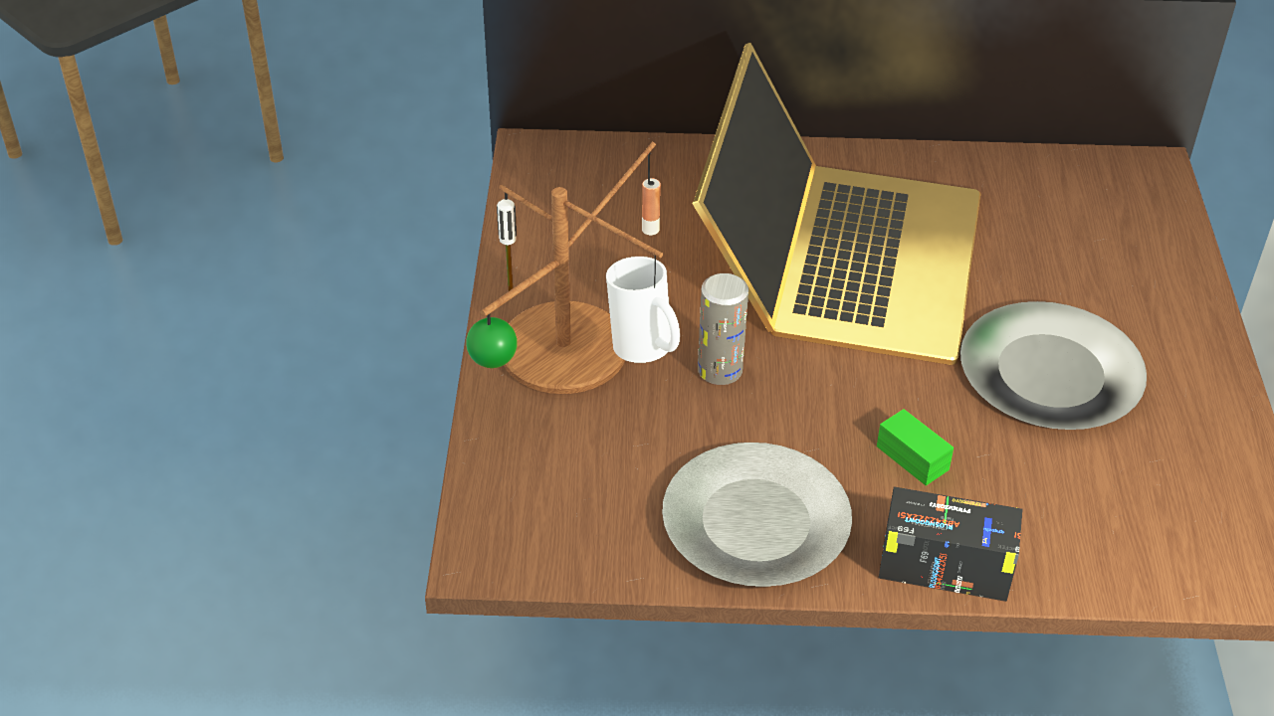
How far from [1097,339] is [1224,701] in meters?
0.814

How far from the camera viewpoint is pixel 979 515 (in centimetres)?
173.4

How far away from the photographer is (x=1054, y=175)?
2.268 metres

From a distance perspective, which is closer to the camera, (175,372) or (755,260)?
(755,260)

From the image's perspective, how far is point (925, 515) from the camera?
1.733m

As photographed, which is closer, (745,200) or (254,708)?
(745,200)

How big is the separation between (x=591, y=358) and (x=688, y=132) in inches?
18.85

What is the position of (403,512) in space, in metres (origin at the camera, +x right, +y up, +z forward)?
(-0.385, -0.255, 2.789)

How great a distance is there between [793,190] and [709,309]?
0.342m

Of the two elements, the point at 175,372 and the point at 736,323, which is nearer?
the point at 736,323

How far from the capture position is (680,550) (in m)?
1.774

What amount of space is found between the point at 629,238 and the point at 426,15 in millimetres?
2213

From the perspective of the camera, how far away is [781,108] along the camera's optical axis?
2196 mm

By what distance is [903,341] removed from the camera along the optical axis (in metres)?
2.014

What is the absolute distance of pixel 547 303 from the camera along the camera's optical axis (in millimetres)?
2054

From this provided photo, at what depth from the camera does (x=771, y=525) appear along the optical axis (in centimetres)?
181.7

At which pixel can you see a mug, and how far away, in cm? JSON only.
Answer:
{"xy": [640, 310], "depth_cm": 183.5}

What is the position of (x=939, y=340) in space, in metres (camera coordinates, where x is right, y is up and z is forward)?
(0.360, 0.021, 2.016)
